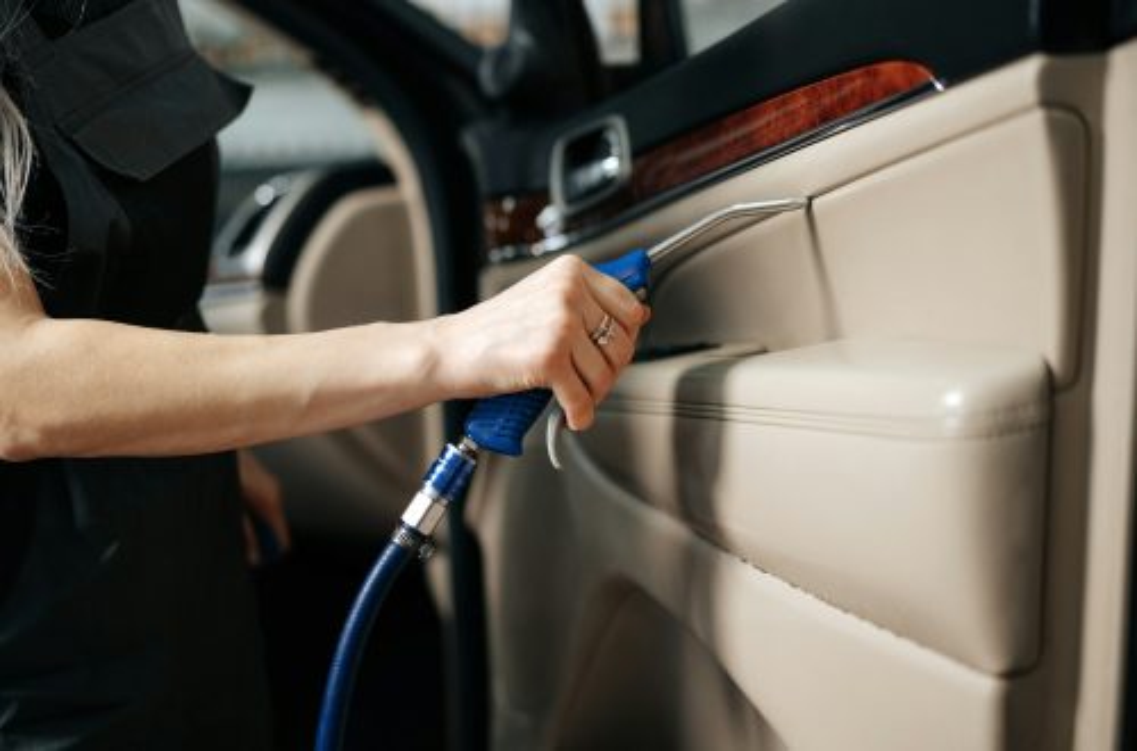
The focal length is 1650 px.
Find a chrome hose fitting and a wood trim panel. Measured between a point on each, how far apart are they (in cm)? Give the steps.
Chrome hose fitting: pixel (440, 492), depth ≈ 92.0 cm
Wood trim panel: pixel (719, 149), depth ≈ 102.2 cm
Difference in the image plane ≈ 26.3 cm
Depth difference = 102.2 − 92.0 = 10.2 cm
Distance = √(difference in the image plane² + depth difference²) = √(26.3² + 10.2²) = 28.2 cm
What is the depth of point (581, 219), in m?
1.213
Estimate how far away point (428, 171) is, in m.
1.488
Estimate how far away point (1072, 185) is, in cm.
77.1
